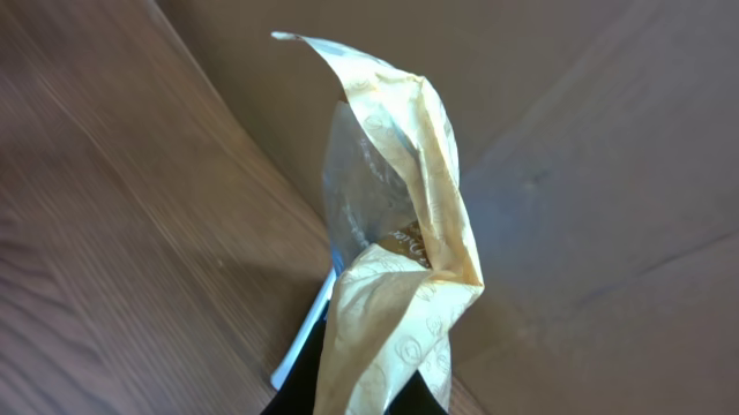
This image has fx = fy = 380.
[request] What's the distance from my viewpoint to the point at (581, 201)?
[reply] Roughly 27.2 centimeters.
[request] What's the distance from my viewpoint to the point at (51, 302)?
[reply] Roughly 29.5 centimeters.
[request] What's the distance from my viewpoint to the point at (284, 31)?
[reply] Roughly 41.0 centimeters.
